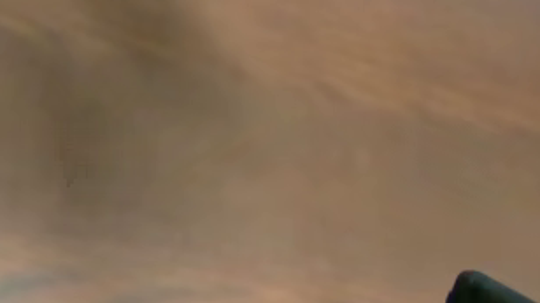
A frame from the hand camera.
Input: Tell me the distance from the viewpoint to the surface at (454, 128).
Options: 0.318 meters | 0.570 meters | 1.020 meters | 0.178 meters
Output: 0.570 meters
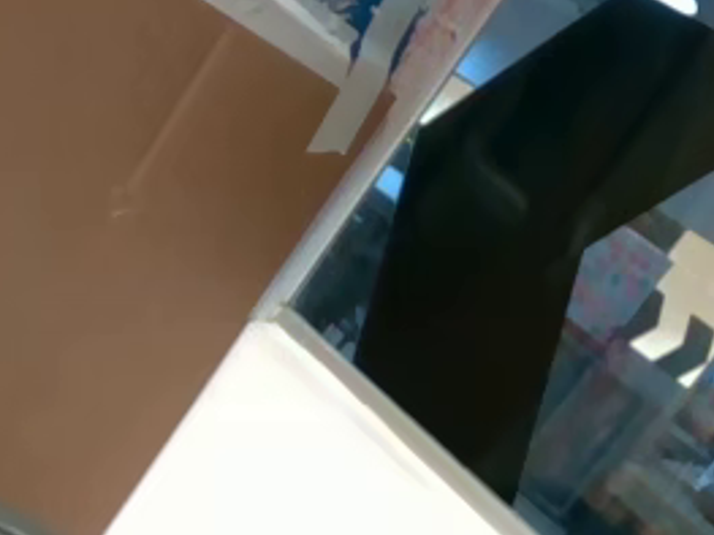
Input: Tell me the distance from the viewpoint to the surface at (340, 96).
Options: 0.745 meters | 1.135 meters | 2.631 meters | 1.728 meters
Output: 0.745 meters
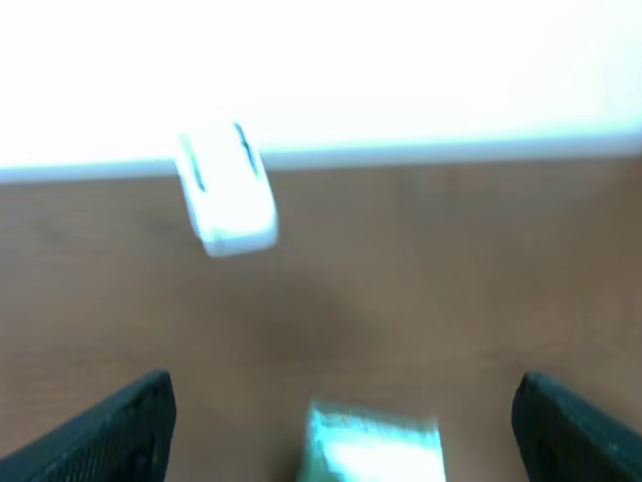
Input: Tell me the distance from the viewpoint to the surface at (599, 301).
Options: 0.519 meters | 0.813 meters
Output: 0.519 meters
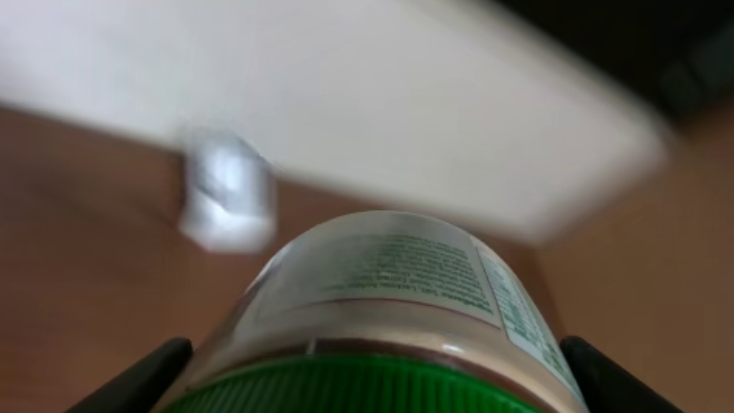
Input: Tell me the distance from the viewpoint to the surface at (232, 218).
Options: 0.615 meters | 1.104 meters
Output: 0.615 meters
